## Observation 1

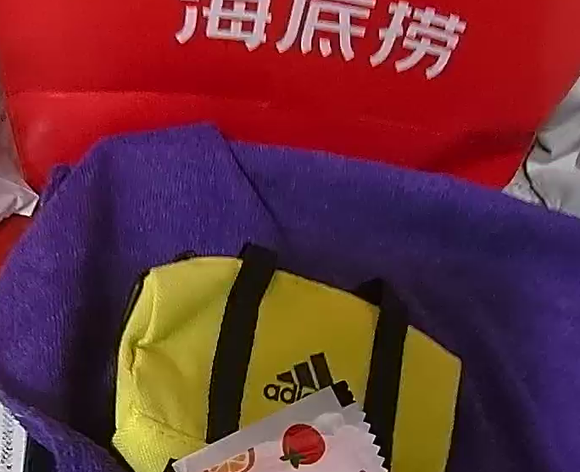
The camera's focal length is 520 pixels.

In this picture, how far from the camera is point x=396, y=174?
20.8 cm
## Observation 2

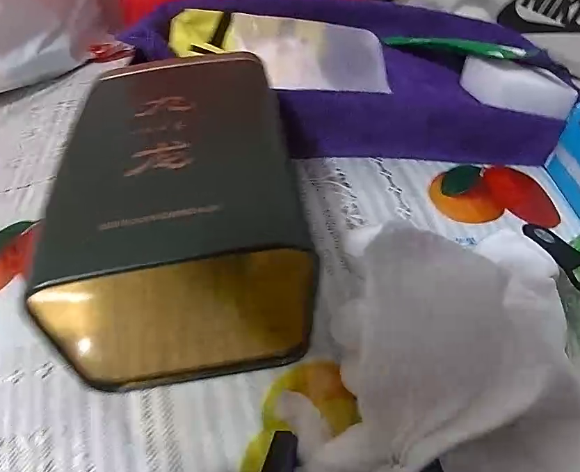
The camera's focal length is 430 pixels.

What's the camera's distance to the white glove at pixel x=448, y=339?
8.9 cm
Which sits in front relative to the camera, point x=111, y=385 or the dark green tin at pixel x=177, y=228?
the dark green tin at pixel x=177, y=228
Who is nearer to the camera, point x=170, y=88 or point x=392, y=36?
point x=170, y=88
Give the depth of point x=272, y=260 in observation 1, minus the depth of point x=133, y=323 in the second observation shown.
5.7 cm
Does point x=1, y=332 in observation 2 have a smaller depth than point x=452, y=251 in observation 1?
yes
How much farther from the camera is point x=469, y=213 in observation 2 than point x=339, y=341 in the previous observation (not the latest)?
4.6 cm
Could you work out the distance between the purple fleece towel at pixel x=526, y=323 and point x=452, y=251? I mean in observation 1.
4.7 cm
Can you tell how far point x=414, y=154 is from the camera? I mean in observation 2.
23.0 cm
